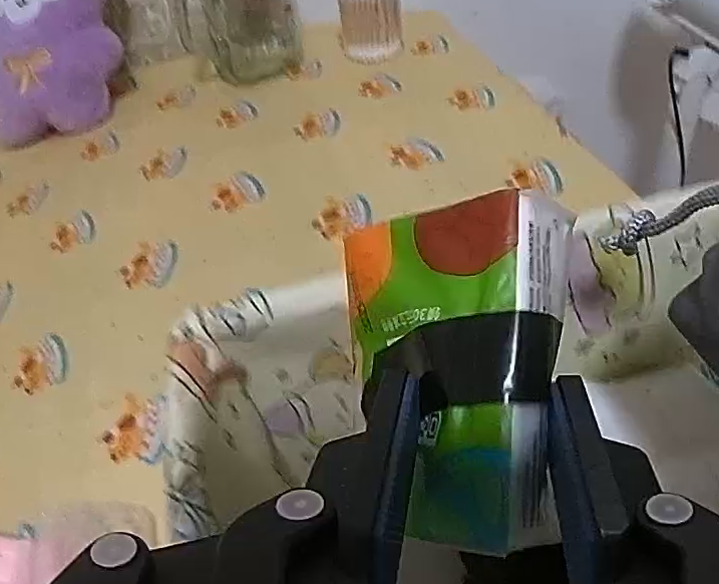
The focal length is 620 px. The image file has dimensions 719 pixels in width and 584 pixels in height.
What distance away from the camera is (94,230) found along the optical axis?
0.377 meters

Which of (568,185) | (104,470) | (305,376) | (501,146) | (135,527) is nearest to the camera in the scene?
(305,376)

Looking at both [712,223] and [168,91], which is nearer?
[712,223]

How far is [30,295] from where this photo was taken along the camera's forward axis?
1.114 feet

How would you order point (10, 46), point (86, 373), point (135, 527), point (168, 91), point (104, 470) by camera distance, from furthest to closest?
point (168, 91) → point (10, 46) → point (86, 373) → point (104, 470) → point (135, 527)

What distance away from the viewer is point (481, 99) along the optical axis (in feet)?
1.433

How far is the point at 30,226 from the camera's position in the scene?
0.394 meters

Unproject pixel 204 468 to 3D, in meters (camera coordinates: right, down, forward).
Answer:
(-0.036, 0.040, 0.135)

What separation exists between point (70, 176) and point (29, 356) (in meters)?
0.187

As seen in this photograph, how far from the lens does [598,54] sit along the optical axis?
2.327 feet

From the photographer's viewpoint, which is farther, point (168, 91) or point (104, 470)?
point (168, 91)

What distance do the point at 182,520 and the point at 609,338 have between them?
0.145 metres

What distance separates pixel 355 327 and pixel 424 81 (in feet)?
1.228

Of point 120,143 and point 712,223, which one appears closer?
point 712,223

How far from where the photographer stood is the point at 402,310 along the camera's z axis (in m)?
0.131

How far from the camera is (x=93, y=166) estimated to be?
1.454 feet

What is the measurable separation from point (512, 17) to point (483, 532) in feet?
2.204

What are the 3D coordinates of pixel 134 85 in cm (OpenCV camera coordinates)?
(-22.4, -19.0, 54.6)

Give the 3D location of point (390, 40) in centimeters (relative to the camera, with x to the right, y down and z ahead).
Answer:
(2.3, -22.0, 51.4)

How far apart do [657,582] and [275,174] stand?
0.361 meters

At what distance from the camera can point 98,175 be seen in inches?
16.99

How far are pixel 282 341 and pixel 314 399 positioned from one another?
0.026 m

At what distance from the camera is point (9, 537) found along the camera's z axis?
0.224m
